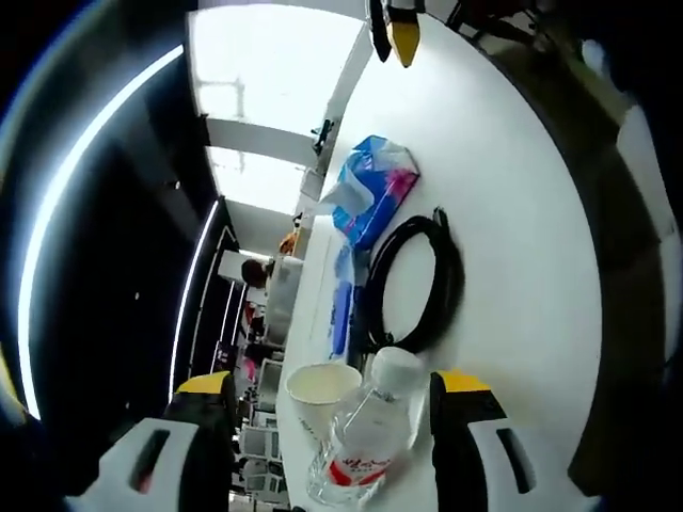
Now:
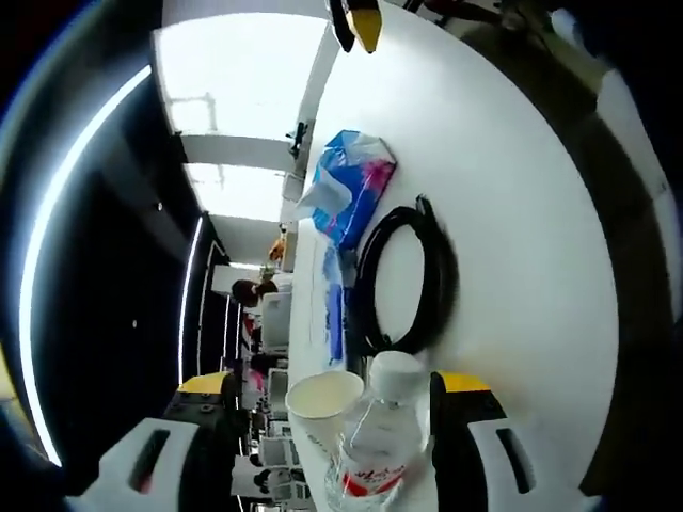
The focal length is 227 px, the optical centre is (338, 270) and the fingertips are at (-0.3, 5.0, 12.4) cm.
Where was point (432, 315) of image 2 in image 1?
[436, 320]
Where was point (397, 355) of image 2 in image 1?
[399, 351]
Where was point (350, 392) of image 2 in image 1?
[348, 383]
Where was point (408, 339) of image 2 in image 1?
[410, 339]
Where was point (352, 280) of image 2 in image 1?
[364, 279]
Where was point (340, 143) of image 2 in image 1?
[368, 148]
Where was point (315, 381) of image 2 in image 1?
[314, 369]
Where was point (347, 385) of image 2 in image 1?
[345, 377]
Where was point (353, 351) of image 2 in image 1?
[355, 347]
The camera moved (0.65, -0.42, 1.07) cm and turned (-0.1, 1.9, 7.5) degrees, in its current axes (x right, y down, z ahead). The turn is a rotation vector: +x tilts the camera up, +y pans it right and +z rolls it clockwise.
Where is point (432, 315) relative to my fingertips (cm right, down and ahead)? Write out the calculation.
In image 1: (436, 320)
Lens distortion: small
Corrected for the turn = (436, 320) rotated by (0.1, -1.9, -7.5) degrees = (433, 306)
Disparity in y = 306 − 315 = -9 px, too small to triangulate
Depth ≈ 13.0 cm
Right of the camera ≈ 5.9 cm
Down from the camera ≈ 2.8 cm
Offset = (right, down, depth) − fingertips = (5.9, 2.8, 13.0) − (-0.3, 5.0, 12.4) = (6.2, -2.2, 0.6) cm
Is that point where the fingertips would close? no
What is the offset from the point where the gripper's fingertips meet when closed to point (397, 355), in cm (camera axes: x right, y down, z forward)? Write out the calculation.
In image 1: (399, 351)
Lens distortion: too large to triangulate
Depth ≈ 12.8 cm
Right of the camera ≈ 3.6 cm
Down from the camera ≈ 5.2 cm
Offset = (right, down, depth) − fingertips = (3.6, 5.2, 12.8) − (-0.3, 5.0, 12.4) = (3.9, 0.2, 0.4) cm
Is that point where the fingertips would close? maybe
